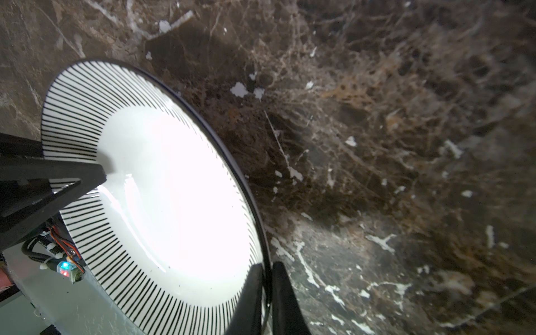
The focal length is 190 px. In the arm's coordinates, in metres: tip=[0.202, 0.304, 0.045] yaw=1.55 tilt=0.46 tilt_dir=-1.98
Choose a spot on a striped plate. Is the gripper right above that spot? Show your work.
Striped plate: pixel (166, 232)
Where the gripper would land: (287, 232)
Gap right in the image: about -0.108 m
Gap up in the image: about -0.024 m
Image right, in the arm's axes = (cos(yaw), sin(yaw)) = (cos(1.55), sin(1.55)) = (0.021, 1.000)
Image up, in the arm's axes = (-sin(yaw), cos(yaw)) = (-1.000, 0.021)
Move = gap right * image right + gap up * image up = -0.108 * (0.021, 1.000) + (-0.024) * (-1.000, 0.021) = (0.022, -0.109) m
Goal = tip + move = (0.202, 0.304) + (0.022, -0.109) = (0.224, 0.195) m
Length of the move = sqrt(0.022^2 + (-0.109)^2) = 0.111 m
Lined up (within 0.02 m)? 0.111 >= 0.02, so no
